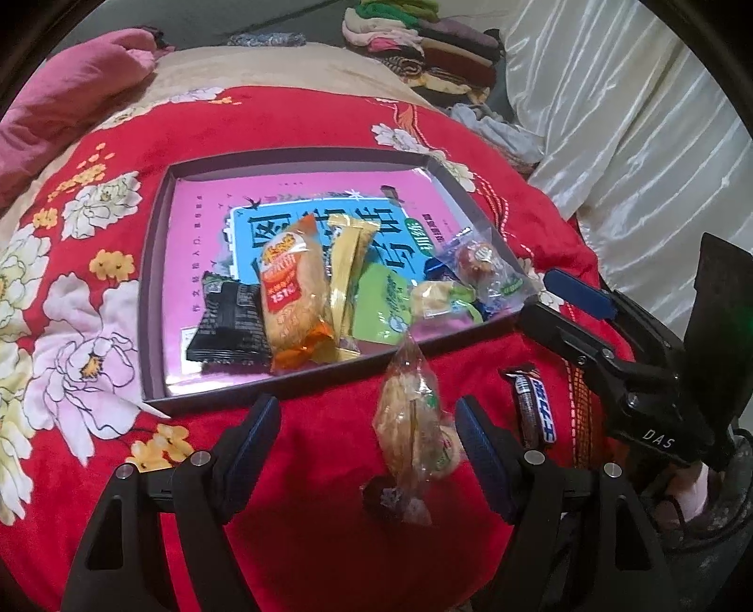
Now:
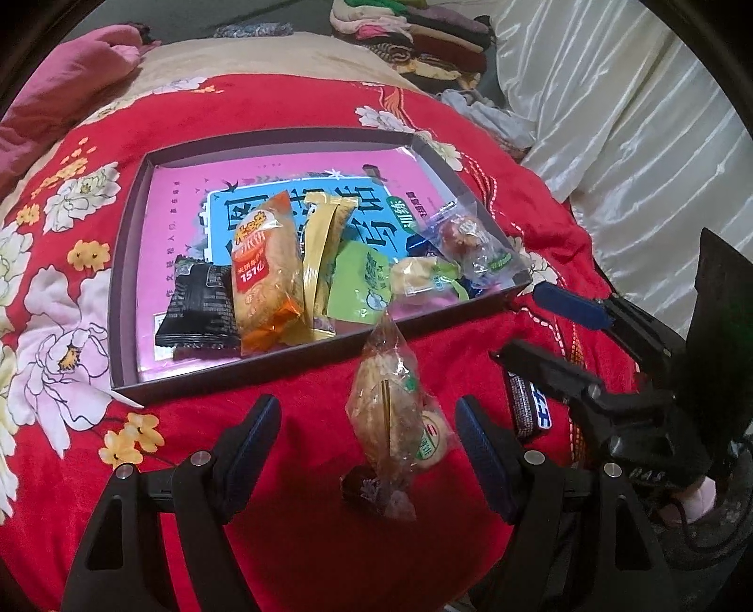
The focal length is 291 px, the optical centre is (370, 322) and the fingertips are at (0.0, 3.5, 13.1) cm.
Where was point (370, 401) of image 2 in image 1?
[397, 417]
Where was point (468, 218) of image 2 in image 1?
[483, 245]
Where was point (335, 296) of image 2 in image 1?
[359, 317]
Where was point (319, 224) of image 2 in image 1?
[344, 248]
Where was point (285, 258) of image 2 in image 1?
[315, 281]
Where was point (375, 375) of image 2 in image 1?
[399, 394]
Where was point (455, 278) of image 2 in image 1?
[470, 302]
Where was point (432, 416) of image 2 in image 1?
[447, 430]
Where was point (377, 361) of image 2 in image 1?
[401, 381]
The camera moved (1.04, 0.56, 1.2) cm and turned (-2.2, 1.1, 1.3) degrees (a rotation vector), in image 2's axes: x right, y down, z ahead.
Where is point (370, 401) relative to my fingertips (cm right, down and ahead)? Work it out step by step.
In image 1: (397, 417)
Lens distortion: small
With the camera's turn undone = (397, 417) rotated by (2.2, -1.1, -1.3) degrees = (393, 404)
Parallax in x = 393 - 370 = 23 px
Pixels from centre = 393 - 370 = 23 px
Depth = (focal length · move right - pixels from centre · move ahead) / parallax = (291 · 1.04 - 23 · 1.2) / 23 = (302.64 - 27.6) / 23 = 275.04 / 23 = 12.0 cm
Right of the camera = (x - centre x) · depth / focal length = (370 - 370) · 12.0 / 291 = 0.0 cm
Down from the camera = (y - centre y) · depth / focal length = (401 - 322) · 12.0 / 291 = 3.3 cm
Offset = (right, down, depth) - fingertips = (0.0, 3.3, 12.0) - (0.0, 3.5, 13.1) = (0.0, -0.2, -1.1) cm
Would closing now pinch that exact spot? yes
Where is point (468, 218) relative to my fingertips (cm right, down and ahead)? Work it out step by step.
In image 1: (483, 245)
Lens distortion: too large to triangulate
Depth ≈ 18.4 cm
Right of the camera ≈ 6.7 cm
Down from the camera ≈ -7.2 cm
Offset = (right, down, depth) - fingertips = (6.7, -7.2, 18.4) - (0.0, 3.5, 13.1) = (6.7, -10.7, 5.3) cm
Would closing now pinch that exact spot? no
